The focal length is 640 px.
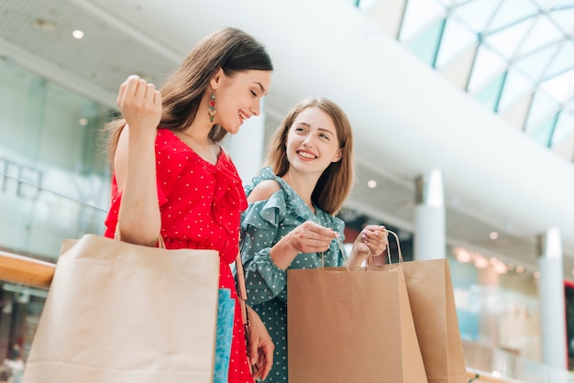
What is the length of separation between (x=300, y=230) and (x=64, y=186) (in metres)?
8.44

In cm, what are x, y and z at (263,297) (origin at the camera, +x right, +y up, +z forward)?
(-8, -36, 219)

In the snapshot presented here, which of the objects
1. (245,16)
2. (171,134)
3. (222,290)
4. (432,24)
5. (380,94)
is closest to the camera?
(222,290)

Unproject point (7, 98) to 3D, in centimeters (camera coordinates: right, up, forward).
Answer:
(-399, 133, 909)

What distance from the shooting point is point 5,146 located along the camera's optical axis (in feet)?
29.3

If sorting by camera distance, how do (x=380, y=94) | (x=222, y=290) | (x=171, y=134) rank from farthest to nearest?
(x=380, y=94)
(x=171, y=134)
(x=222, y=290)

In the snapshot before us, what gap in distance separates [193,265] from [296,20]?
23.1ft

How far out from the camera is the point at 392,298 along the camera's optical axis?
1852mm

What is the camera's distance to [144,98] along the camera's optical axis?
137 centimetres

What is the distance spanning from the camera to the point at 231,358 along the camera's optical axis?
5.90 ft

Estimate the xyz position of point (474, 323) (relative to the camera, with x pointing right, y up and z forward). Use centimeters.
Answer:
(612, -433, 2077)

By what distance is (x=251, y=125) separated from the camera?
800 cm

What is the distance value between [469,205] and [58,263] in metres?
13.9

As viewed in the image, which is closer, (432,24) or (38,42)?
(38,42)

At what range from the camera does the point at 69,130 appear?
32.9 feet

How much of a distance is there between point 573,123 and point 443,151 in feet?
22.3

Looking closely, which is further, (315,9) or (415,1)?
(415,1)

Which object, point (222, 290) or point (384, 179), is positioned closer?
point (222, 290)

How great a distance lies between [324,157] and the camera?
2.62m

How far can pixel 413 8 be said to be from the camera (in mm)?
11320

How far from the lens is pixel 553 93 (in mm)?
15477

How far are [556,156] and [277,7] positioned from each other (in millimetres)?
9972

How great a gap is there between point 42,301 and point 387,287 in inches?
37.1
